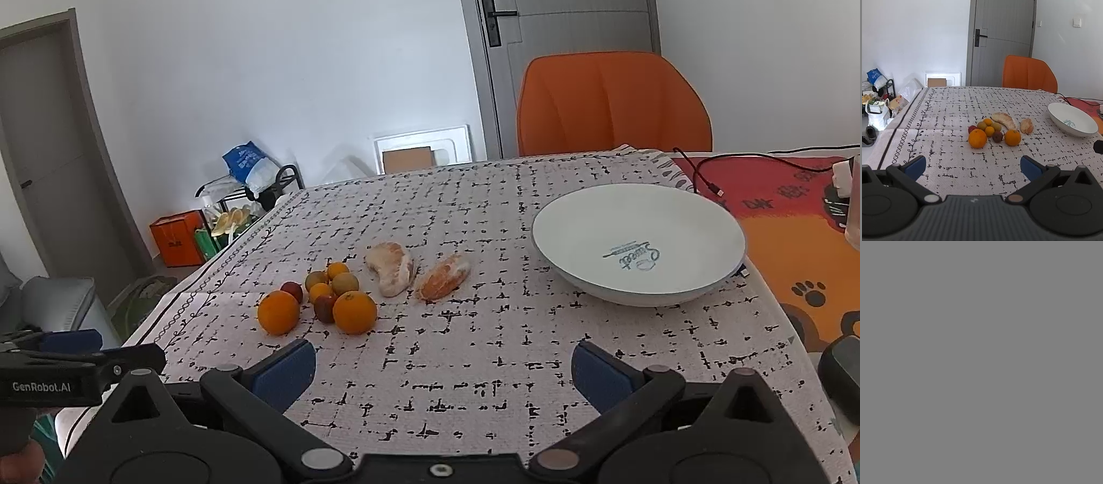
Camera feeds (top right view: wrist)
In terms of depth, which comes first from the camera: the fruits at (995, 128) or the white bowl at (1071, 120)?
Out of the fruits at (995, 128) and the white bowl at (1071, 120), closest to the camera is the fruits.

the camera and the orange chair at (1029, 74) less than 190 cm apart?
Yes.

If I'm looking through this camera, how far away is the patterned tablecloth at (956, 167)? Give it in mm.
From the viewpoint of this photo, the patterned tablecloth at (956, 167) is 257 mm away.

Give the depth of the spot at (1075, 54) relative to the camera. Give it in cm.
The spot at (1075, 54) has a depth from the camera of 102.3 cm.

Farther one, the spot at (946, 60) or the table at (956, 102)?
When the spot at (946, 60) and the table at (956, 102) are compared by camera distance, the farther is the spot at (946, 60).

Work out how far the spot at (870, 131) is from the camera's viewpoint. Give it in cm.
From the lens, the spot at (870, 131) is about 134.3 cm away.

